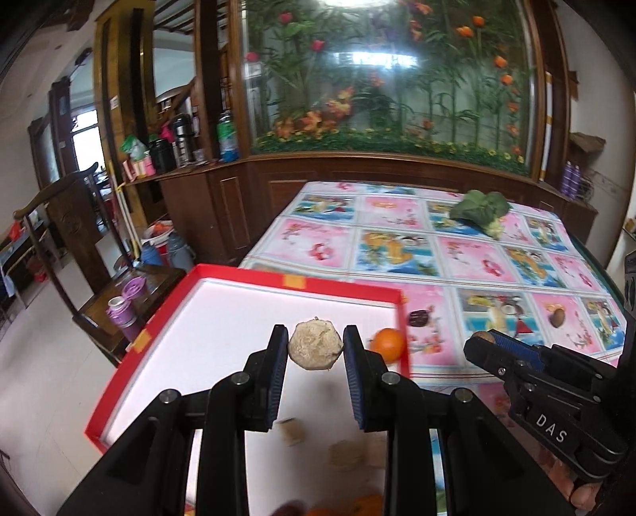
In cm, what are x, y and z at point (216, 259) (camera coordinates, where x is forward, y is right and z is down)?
(159.0, -68.4, -6.3)

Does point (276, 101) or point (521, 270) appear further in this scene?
point (276, 101)

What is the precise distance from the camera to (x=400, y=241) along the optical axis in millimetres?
407

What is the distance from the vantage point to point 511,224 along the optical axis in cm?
44.6

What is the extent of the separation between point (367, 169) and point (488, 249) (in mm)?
961

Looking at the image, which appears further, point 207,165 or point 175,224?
point 175,224

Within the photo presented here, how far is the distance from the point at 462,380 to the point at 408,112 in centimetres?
133.1

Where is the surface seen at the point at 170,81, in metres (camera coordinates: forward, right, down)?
(2.964, -2.730, -3.519)

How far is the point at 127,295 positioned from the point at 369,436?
1.725 ft

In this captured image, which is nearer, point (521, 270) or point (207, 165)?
point (521, 270)

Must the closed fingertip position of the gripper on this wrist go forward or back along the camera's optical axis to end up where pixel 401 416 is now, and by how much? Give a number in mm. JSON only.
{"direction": "back", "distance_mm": 75}

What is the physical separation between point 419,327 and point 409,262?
0.420 ft

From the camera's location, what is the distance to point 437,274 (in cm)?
32.6

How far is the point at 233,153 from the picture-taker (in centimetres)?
126.3

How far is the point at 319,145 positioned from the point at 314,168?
140 millimetres

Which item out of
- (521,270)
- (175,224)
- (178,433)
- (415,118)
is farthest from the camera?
(175,224)

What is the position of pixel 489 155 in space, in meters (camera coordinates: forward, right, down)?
(1.041, 1.002, -0.655)

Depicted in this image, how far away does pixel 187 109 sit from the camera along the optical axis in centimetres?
135.3

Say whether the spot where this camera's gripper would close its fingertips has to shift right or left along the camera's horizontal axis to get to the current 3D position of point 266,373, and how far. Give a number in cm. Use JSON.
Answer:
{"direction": "left", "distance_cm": 1.7}

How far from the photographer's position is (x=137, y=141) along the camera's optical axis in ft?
4.04

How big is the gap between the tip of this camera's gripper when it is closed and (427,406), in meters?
0.08

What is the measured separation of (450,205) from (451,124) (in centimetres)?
94.9

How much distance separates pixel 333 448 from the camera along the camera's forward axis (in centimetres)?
14.0

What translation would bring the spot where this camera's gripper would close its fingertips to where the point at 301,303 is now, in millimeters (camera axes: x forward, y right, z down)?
(153, -16, 5)

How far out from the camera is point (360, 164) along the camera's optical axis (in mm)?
1193

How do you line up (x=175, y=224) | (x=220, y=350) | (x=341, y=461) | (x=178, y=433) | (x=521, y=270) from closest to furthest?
(x=178, y=433) < (x=341, y=461) < (x=220, y=350) < (x=521, y=270) < (x=175, y=224)

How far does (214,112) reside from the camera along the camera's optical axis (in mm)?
1196
